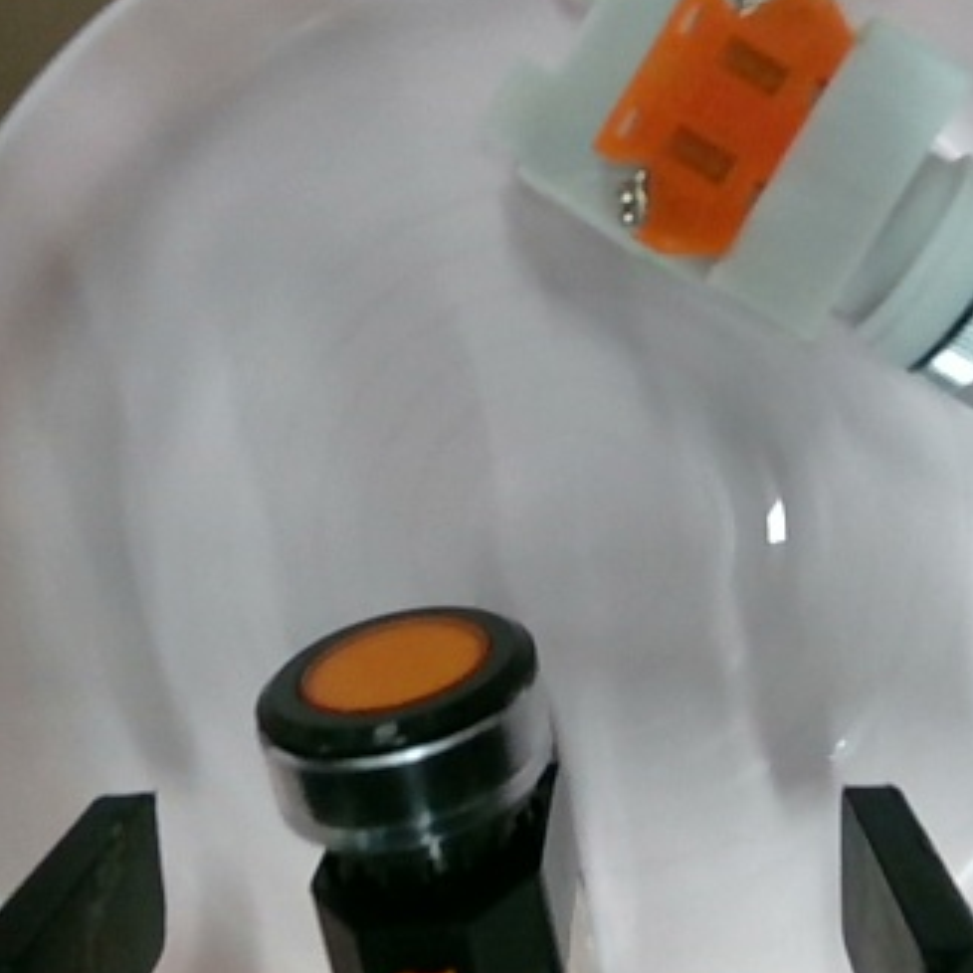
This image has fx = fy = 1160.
Give the straight-line distance between the orange switch near (410, 819) and the tool tip.
3.9 cm
